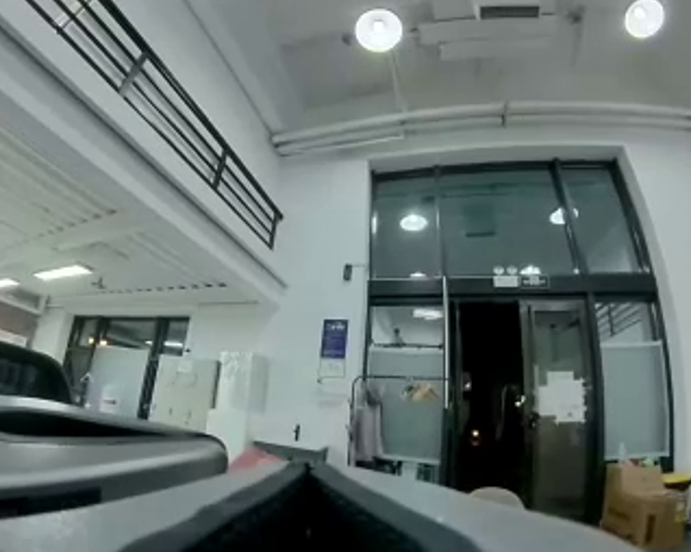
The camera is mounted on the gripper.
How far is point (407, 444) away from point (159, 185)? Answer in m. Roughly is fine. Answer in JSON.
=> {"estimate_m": 3.4}
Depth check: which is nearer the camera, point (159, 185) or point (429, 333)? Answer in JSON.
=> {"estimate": "point (159, 185)"}
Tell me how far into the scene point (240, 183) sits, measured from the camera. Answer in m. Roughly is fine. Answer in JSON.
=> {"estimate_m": 3.5}
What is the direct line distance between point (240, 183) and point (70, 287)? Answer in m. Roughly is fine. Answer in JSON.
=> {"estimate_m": 3.6}
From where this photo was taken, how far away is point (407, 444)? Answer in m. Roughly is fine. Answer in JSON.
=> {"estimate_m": 3.3}
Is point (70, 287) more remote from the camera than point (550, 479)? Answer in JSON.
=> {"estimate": true}
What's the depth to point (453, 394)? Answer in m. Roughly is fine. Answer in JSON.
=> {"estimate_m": 3.4}
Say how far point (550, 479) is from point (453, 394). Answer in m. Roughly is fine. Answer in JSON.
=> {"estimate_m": 1.4}
